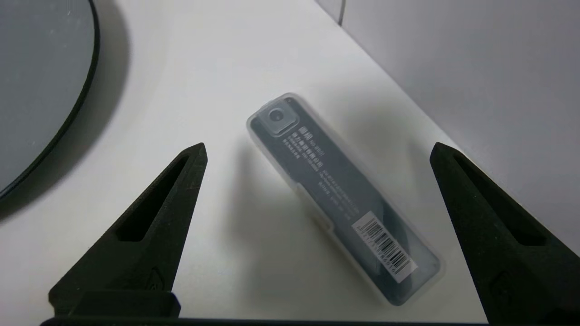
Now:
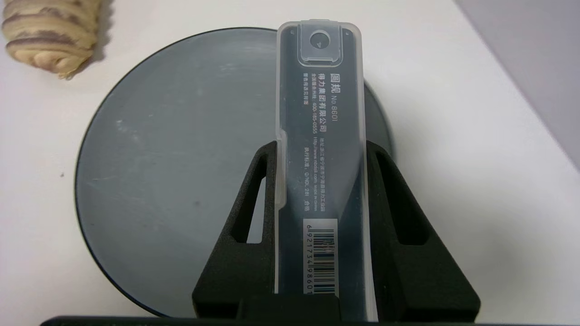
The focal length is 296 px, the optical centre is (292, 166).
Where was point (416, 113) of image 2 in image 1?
out of view
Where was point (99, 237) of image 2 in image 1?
out of view
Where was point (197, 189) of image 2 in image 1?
out of view
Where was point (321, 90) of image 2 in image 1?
moved
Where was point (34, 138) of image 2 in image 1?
out of view
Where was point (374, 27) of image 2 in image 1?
out of view
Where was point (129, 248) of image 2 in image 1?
out of view
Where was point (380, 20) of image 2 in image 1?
out of view
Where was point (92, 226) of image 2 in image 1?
out of view
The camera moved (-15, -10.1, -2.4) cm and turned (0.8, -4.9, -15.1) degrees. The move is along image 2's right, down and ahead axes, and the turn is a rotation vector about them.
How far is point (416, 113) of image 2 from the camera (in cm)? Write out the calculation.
In image 1: out of view, so can't triangulate
Depth by eye ≈ 26.9 cm
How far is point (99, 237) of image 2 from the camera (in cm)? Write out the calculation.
In image 1: out of view, so can't triangulate
Depth by eye ≈ 19.7 cm
